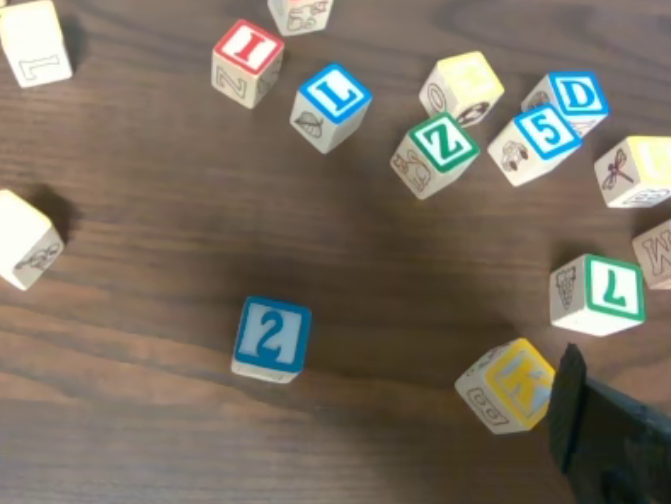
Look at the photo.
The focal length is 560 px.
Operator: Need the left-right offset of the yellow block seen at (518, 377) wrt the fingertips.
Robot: Right: 0.11 m.
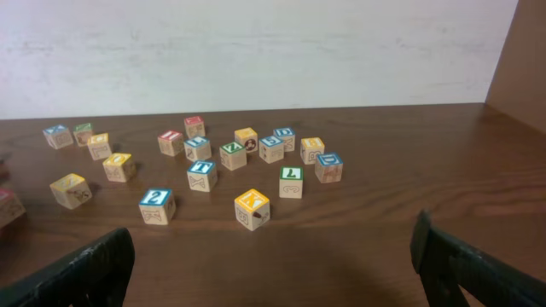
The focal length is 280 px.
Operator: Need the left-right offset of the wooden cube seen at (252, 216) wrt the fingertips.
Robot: Left: 0.02 m.
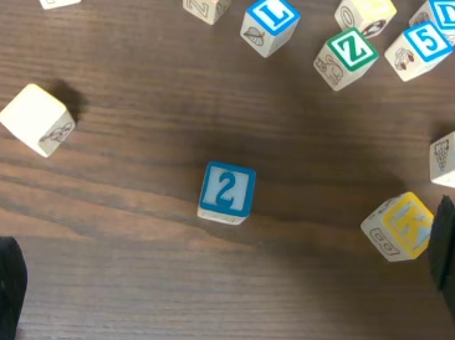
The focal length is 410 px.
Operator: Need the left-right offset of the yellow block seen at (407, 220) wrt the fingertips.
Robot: Right: 0.11 m.
